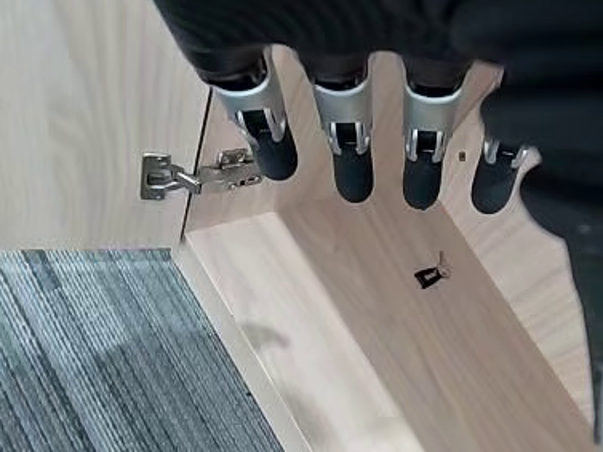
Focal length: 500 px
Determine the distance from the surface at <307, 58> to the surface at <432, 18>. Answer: about 0.051 meters
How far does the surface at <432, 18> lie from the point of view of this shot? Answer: about 0.070 meters
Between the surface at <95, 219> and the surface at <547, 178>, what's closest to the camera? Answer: the surface at <547, 178>
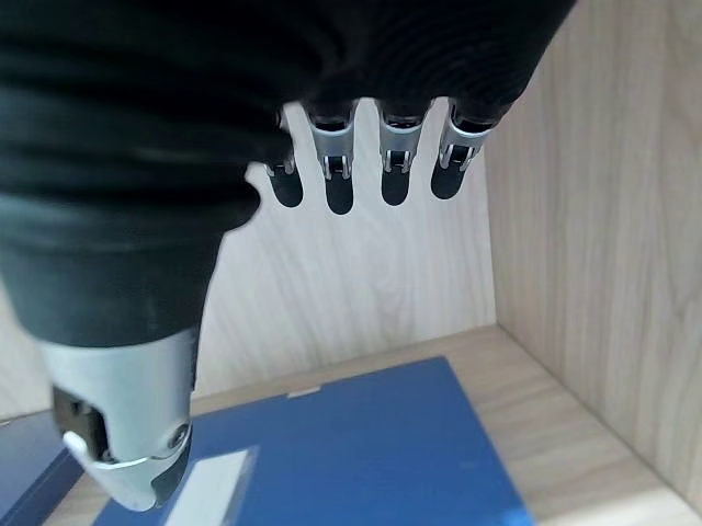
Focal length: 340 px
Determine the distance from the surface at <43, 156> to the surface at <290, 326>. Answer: about 0.415 meters
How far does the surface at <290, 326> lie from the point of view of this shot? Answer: about 0.451 meters
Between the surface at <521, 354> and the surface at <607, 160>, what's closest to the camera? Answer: the surface at <607, 160>
